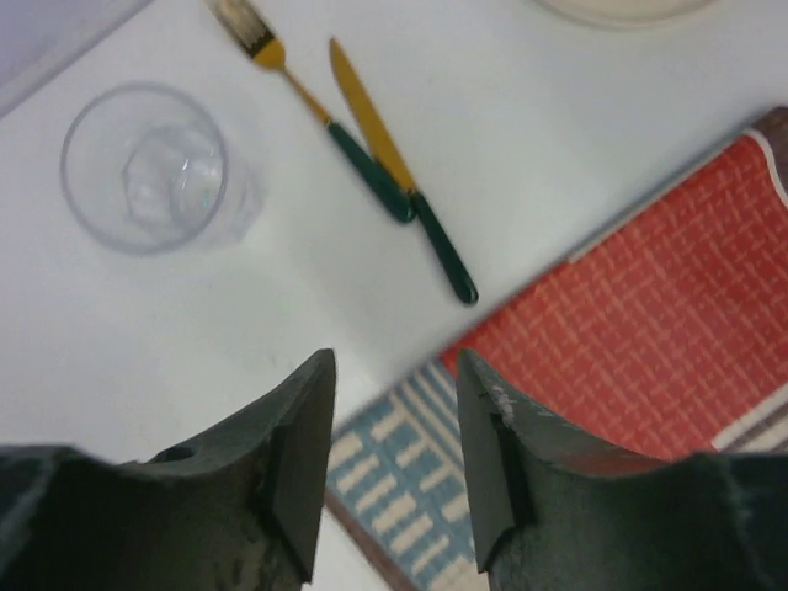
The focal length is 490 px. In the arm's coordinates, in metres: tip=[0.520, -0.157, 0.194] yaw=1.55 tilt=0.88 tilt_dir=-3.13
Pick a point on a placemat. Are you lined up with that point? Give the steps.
Placemat: pixel (649, 339)
Where the gripper would land, going straight down: (392, 334)
Gap right in the picture ~ 0.167 m
Gap up in the picture ~ -0.004 m
Picture right, in the arm's axes = (cos(yaw), sin(yaw)) = (cos(1.55), sin(1.55)) = (0.021, 1.000)
Picture up, in the arm's axes = (-sin(yaw), cos(yaw)) = (-1.000, 0.021)
Move = gap right * picture right + gap up * picture up = 0.167 * (0.021, 1.000) + (-0.004) * (-1.000, 0.021) = (0.008, 0.167) m
New position = tip + move = (0.520, -0.157) + (0.008, 0.167) = (0.528, 0.010) m
Length of the move = sqrt(0.008**2 + 0.167**2) = 0.167 m
Lined up (within 0.02 m)? 0.167 >= 0.02, so no
